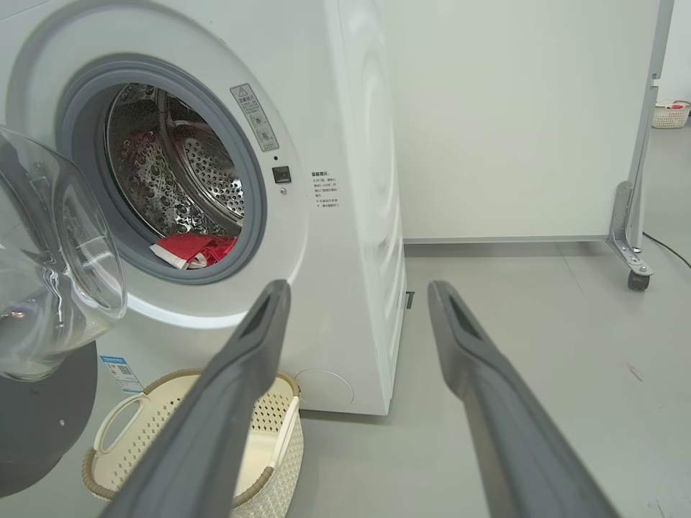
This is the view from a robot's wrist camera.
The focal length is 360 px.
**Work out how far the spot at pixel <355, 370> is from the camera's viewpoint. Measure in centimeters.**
51.8

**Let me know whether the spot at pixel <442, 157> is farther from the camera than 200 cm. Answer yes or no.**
no

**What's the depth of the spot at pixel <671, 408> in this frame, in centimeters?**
51.4

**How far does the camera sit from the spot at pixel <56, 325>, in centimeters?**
29.8

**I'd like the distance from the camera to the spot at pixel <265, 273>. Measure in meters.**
0.486

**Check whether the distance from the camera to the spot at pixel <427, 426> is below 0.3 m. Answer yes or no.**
no

